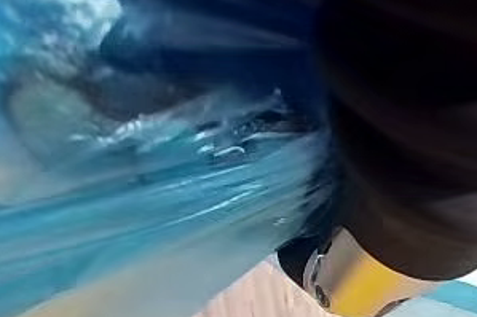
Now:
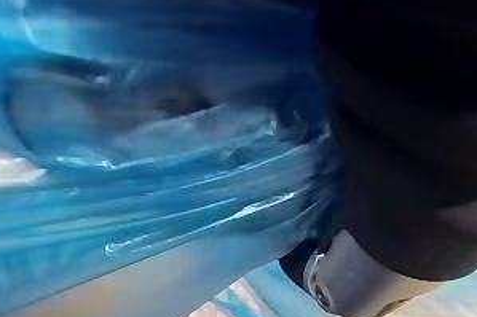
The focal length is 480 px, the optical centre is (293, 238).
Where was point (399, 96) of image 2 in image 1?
on the gripper
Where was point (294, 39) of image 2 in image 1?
moved
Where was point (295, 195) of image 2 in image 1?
moved
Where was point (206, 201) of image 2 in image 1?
moved
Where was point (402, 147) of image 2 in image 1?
on the gripper
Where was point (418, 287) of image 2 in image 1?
on the gripper
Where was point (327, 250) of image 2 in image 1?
on the gripper
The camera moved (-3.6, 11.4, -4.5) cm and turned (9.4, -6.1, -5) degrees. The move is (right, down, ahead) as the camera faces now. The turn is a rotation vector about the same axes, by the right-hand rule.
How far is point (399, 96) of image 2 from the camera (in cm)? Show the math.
In image 1: it moves with the camera, so can't triangulate
Estimated depth ≈ 6.3 cm
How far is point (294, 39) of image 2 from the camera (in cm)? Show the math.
In image 1: it moved, so can't triangulate
Estimated depth ≈ 8.7 cm
